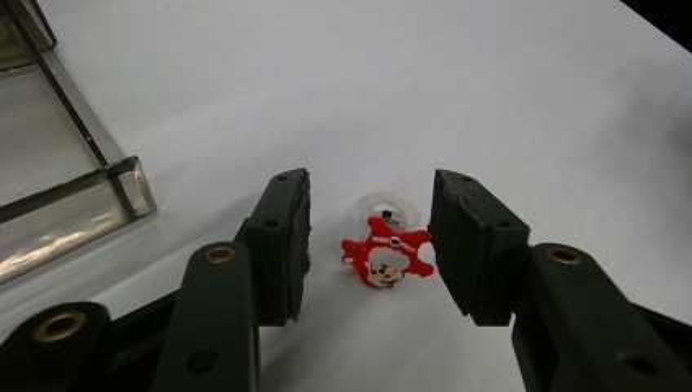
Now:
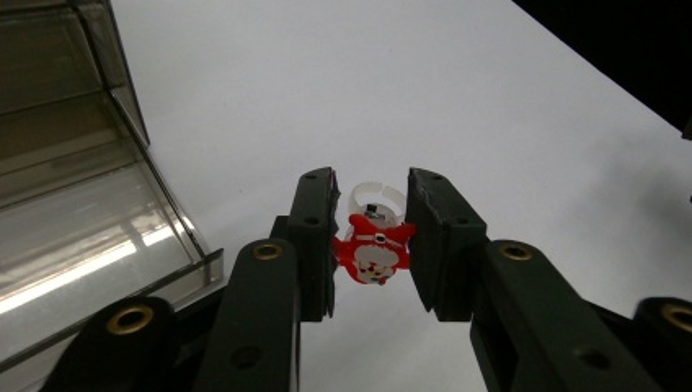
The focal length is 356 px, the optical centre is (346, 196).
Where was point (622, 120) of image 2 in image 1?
[645, 48]
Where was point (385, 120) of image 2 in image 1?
[373, 32]
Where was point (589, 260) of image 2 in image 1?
[617, 197]
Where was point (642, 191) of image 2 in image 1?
[670, 124]
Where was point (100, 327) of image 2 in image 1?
on the gripper
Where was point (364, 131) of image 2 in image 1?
[347, 44]
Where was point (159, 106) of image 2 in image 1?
[74, 0]
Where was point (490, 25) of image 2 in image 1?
out of view
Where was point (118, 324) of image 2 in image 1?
on the gripper
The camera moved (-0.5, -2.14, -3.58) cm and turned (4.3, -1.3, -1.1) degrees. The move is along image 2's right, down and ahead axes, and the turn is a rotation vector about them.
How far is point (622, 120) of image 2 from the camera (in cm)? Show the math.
Match in image 1: (645, 48)
Lens distortion: small
Corrected for the turn = (645, 48) rotated by (-4.3, 1.3, 1.1) degrees = (653, 82)
Disparity in y = 82 - 120 = -38 px
Pixels from centre = 82 - 196 = -114 px
Depth = (focal length * move down - pixels from centre * move ahead) / disparity = (356 * (-2.14) - (-114) * (-3.58)) / (-38) = (-761.84 - 408.12) / (-38) = -1169.96 / (-38) = 30.8 cm
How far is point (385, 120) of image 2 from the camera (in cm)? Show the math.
Match in image 1: (373, 32)
Lens distortion: small
Corrected for the turn = (373, 32) rotated by (-4.3, 1.3, 1.1) degrees = (383, 64)
Disparity in y = 64 - 120 = -56 px
Pixels from centre = 64 - 196 = -132 px
Depth = (focal length * move down - pixels from centre * move ahead) / disparity = (356 * (-2.14) - (-132) * (-3.58)) / (-56) = (-761.84 - 472.56) / (-56) = -1234.4 / (-56) = 22.0 cm
